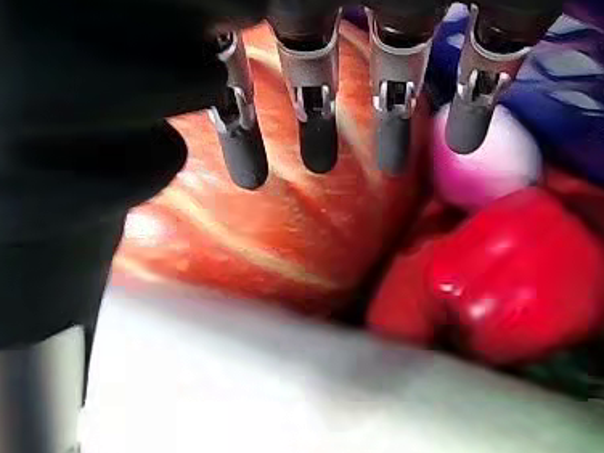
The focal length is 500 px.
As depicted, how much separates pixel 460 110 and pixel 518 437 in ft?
0.32

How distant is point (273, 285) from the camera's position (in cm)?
23.9

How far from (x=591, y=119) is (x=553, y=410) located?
0.13m

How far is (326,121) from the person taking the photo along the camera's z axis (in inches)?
5.98

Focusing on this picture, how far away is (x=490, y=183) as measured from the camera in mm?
247

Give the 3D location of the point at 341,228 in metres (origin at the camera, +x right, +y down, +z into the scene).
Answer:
(0.019, 0.001, 0.242)

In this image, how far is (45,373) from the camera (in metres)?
0.07

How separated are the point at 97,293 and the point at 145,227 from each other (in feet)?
0.55

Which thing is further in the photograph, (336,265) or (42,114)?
(336,265)

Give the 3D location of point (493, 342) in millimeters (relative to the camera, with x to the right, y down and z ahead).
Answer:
(88, 53, 220)

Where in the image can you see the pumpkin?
(296, 216)

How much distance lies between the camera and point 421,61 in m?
0.14

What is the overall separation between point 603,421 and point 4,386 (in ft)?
0.53

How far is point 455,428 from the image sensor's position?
14.4 centimetres

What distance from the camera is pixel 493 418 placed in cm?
14.7

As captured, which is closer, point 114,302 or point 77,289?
point 77,289

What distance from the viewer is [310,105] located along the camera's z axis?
0.15 meters

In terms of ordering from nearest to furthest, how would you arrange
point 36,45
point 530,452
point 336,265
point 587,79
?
point 36,45, point 530,452, point 587,79, point 336,265
